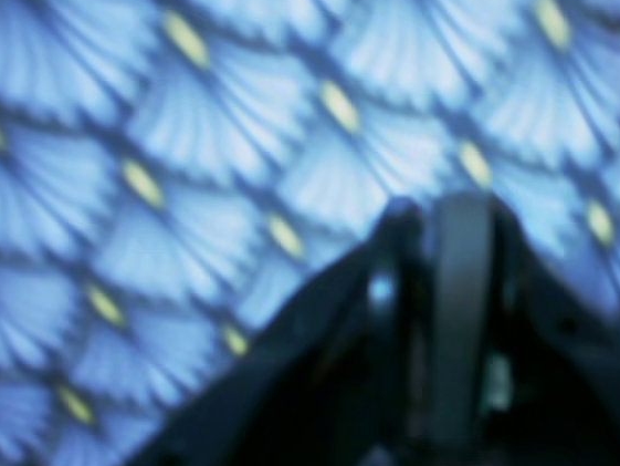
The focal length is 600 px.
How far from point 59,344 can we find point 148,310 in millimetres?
20

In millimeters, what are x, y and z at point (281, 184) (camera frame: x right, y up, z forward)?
(-4, 9, 113)

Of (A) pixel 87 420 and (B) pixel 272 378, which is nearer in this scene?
(B) pixel 272 378

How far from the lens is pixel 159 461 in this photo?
6.5cm

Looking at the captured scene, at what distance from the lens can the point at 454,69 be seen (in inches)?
3.99

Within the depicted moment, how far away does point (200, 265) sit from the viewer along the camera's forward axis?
4.73 inches

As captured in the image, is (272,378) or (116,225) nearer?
(272,378)

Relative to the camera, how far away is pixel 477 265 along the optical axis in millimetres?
88

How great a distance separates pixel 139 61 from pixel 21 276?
0.048m

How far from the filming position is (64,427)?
0.138m

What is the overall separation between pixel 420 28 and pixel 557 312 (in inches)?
2.04

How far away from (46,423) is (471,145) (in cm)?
10.6

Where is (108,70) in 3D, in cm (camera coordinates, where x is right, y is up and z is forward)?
(-3.2, 2.6, 10.8)

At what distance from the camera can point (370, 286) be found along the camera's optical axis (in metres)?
0.090

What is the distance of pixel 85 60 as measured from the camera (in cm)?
10.8

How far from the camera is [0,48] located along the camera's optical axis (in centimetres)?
11.0

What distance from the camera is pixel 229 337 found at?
0.410 feet

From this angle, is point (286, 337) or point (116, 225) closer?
point (286, 337)

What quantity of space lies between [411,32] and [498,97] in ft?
0.061

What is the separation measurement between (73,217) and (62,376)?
36 mm

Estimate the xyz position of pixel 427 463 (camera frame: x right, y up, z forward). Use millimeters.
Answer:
(26, -52, 130)
